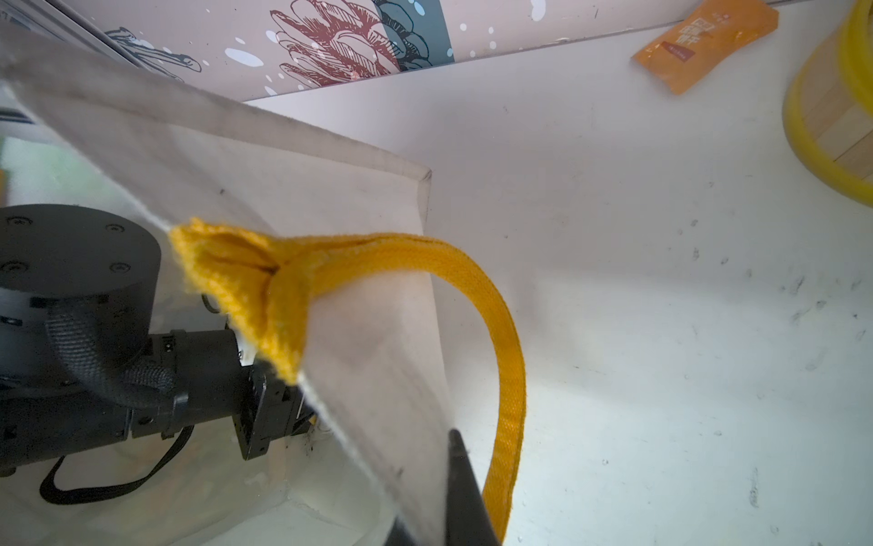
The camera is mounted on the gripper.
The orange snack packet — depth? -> 27.7 centimeters.
